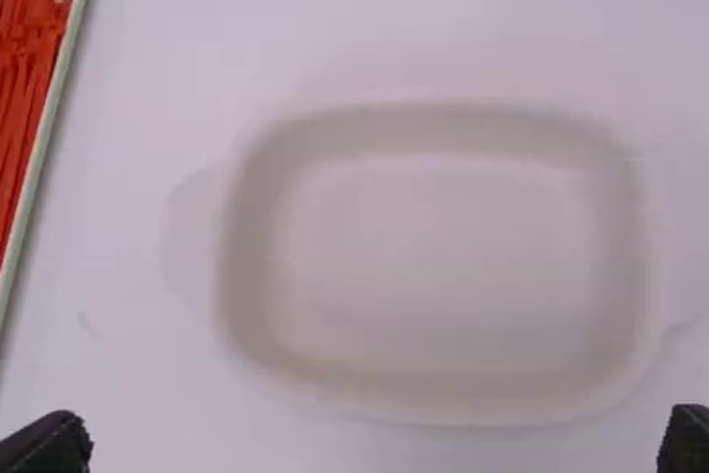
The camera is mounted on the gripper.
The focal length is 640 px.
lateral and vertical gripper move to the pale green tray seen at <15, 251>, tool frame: left: 0.192 meters and down: 0.093 meters
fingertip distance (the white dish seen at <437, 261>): 0.217 meters
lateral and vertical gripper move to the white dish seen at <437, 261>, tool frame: right: 0.029 meters and down: 0.084 meters
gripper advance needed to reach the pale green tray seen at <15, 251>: 0.221 meters
